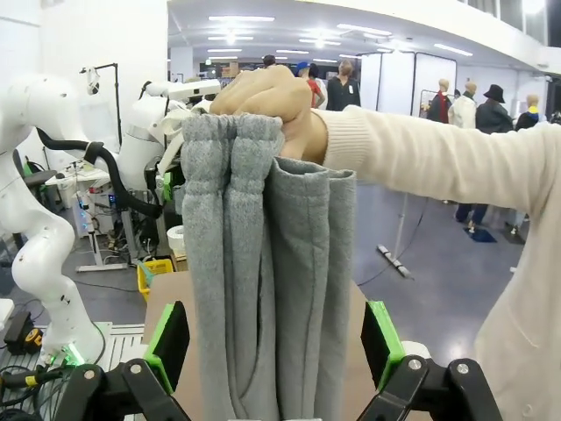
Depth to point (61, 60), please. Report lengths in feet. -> 9.5 feet.
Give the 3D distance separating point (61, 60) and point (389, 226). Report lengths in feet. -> 14.1 feet.
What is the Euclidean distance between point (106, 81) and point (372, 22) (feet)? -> 12.8 feet.
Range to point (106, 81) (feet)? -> 6.9 feet.
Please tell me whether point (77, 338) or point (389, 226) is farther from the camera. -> Point (389, 226).
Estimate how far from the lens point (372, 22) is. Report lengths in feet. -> 13.3 feet.
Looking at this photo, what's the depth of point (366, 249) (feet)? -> 9.0 feet.
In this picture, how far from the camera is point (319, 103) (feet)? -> 13.1 feet.
